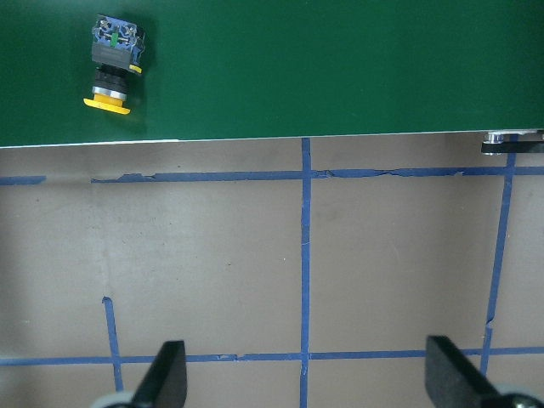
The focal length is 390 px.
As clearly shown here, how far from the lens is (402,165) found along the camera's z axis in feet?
1.489

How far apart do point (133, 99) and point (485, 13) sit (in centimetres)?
32.9

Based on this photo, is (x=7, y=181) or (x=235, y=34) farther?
(x=7, y=181)

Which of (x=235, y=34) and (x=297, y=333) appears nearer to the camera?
(x=235, y=34)

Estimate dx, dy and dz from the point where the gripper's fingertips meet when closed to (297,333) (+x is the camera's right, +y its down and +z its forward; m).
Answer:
(0.020, 0.107, 0.346)

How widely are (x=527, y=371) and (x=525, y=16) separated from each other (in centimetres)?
44.4

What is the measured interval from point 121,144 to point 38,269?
19.1 cm

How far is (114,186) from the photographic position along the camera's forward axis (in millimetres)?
456

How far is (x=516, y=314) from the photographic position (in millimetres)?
503

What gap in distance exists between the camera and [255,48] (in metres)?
0.356

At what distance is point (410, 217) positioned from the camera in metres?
0.470

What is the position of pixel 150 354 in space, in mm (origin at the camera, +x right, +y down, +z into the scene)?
(-160, 194, 511)

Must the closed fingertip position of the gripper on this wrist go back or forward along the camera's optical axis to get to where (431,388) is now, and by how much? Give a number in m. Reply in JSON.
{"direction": "back", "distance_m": 0.020}

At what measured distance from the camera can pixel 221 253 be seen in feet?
1.569

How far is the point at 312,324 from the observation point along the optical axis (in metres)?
0.503

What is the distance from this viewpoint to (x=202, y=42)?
1.164 feet

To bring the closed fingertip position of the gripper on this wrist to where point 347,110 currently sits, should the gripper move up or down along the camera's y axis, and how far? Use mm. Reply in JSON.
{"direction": "up", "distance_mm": 146}

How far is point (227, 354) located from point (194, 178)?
23.4 centimetres

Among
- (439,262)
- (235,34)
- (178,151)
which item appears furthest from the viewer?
(439,262)

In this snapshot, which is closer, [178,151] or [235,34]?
[235,34]

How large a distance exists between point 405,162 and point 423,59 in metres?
0.126

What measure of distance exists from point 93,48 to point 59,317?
33.9 cm

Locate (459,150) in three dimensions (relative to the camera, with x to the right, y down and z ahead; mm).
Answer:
(213, -63, 450)

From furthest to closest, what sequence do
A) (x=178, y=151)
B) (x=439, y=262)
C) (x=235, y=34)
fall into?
(x=439, y=262) → (x=178, y=151) → (x=235, y=34)

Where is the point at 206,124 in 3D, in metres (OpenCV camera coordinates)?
(-0.063, -0.076, 0.369)

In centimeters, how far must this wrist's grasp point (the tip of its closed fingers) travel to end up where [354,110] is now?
26.2

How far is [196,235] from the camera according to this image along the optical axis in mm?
472
